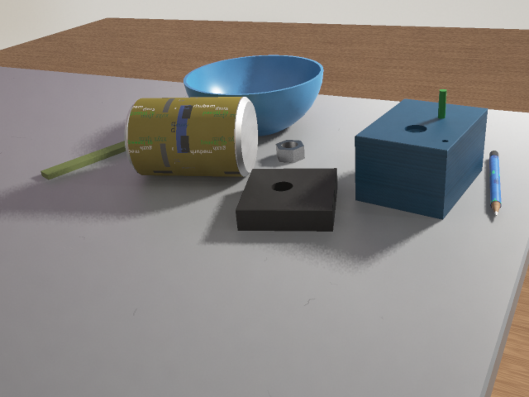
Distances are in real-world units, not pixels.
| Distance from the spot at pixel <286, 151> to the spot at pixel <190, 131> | 0.10m |
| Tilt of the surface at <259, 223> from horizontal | 90° |
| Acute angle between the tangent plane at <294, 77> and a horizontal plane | 68° |
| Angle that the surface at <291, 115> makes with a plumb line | 33° |
